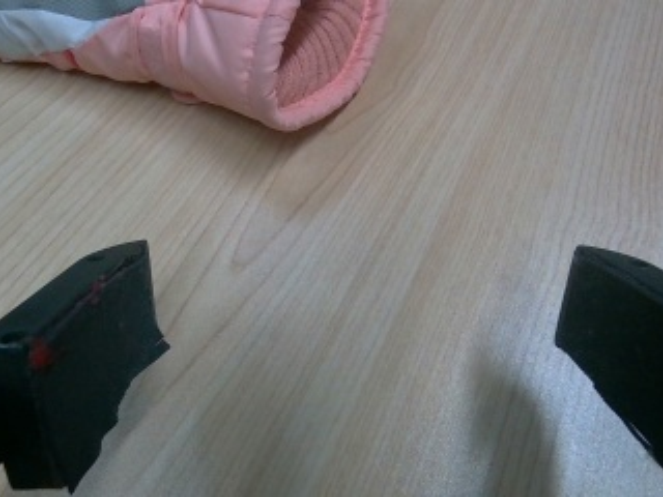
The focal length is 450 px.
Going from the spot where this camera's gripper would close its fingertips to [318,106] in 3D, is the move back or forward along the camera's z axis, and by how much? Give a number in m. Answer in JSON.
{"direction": "forward", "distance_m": 0.035}

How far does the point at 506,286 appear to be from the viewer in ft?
0.396

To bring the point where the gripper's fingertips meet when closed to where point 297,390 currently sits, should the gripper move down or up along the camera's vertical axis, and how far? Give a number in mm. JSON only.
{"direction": "down", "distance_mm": 28}

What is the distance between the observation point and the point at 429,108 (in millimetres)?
160

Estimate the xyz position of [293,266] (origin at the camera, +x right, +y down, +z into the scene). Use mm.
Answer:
(-11, 5, 126)

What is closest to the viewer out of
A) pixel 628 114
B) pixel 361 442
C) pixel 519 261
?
pixel 361 442

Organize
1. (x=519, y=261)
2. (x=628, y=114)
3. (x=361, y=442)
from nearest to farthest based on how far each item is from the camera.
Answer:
1. (x=361, y=442)
2. (x=519, y=261)
3. (x=628, y=114)

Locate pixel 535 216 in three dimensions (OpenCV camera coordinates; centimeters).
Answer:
(5.9, -0.9, 13.3)

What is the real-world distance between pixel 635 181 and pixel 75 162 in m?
0.182

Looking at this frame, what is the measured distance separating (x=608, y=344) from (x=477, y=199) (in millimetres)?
65

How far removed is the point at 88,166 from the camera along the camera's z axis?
0.151m

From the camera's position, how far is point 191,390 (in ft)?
0.355

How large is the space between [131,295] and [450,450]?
7.5cm

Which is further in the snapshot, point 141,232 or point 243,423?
point 141,232

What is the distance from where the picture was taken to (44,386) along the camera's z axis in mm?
59

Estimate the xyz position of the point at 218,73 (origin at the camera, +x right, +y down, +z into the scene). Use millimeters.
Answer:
(-34, -53, 133)

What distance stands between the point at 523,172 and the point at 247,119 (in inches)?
3.73

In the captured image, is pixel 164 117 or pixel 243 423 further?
pixel 164 117

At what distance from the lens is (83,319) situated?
67 millimetres

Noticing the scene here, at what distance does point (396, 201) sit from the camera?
0.137 metres

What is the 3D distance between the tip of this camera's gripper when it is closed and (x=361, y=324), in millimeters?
13

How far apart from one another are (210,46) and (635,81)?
14.7cm

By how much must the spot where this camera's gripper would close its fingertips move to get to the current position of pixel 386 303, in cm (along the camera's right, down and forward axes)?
(0.8, 0.8, 0.6)

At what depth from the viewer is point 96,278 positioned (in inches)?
2.92

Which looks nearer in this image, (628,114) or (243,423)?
(243,423)

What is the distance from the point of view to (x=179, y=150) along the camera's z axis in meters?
0.153
